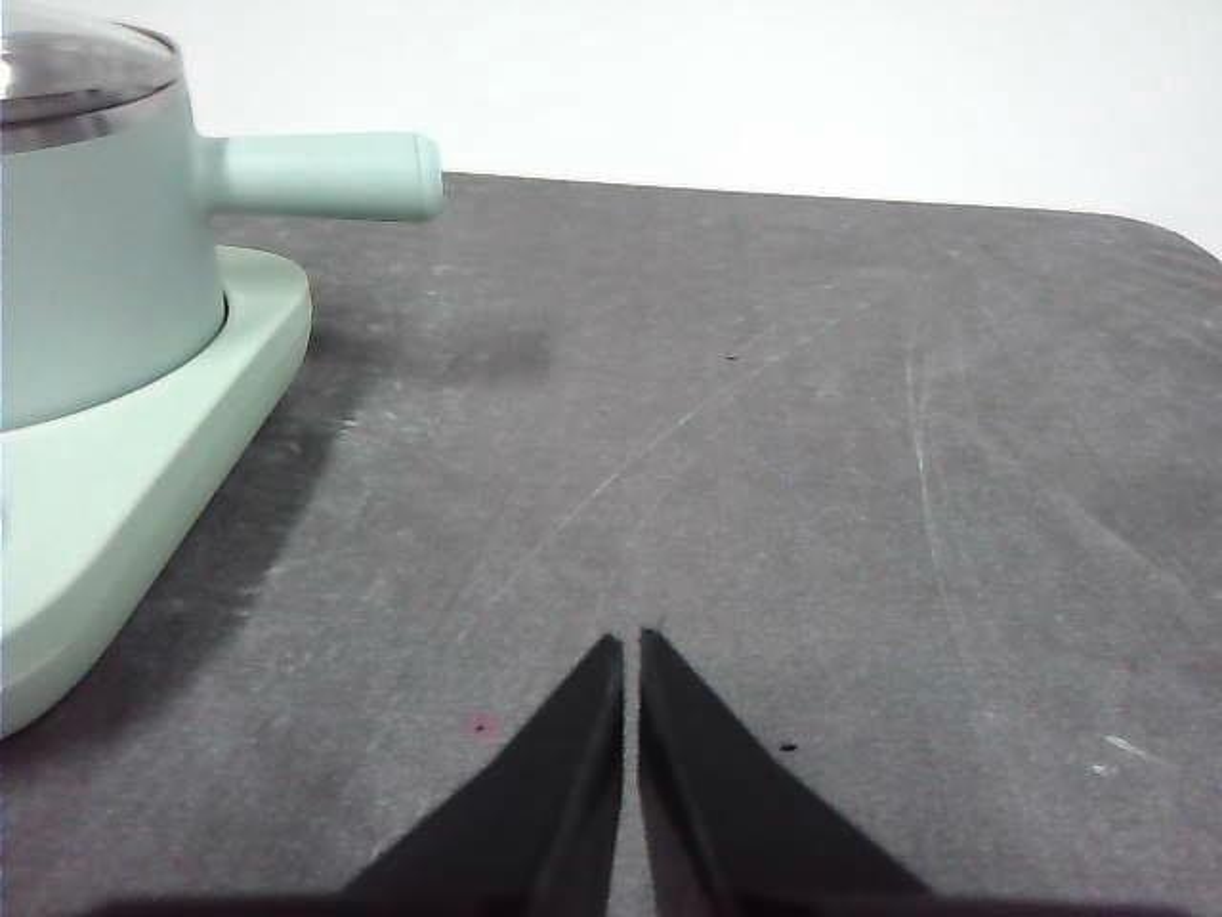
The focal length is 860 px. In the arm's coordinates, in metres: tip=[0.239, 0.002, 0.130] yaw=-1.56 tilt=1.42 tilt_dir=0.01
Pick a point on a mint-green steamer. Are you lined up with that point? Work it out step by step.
Mint-green steamer: pixel (86, 247)
Spot straight below the gripper: below the picture
Error right in the picture ≈ -0.159 m
Error up in the picture ≈ 0.159 m
Picture right, in the arm's axes = (cos(yaw), sin(yaw)) = (cos(-1.56), sin(-1.56)) = (0.011, -1.000)
Picture up, in the arm's axes = (-sin(yaw), cos(yaw)) = (1.000, 0.011)
Move = error right * picture right + error up * picture up = -0.159 * (0.011, -1.000) + 0.159 * (1.000, 0.011) = (0.157, 0.161) m
Goal = tip + move = (0.239, 0.002) + (0.157, 0.161) = (0.396, 0.163) m
Distance to move = sqrt(0.157^2 + 0.161^2) = 0.225 m
Lined up (within 0.02 m)? 0.225 >= 0.02, so no
